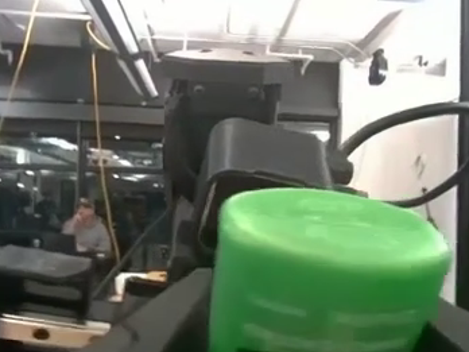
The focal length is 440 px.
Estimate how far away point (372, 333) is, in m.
0.066
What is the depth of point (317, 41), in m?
4.519
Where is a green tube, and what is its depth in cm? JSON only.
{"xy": [334, 259], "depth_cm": 6.3}
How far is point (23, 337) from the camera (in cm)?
15.8
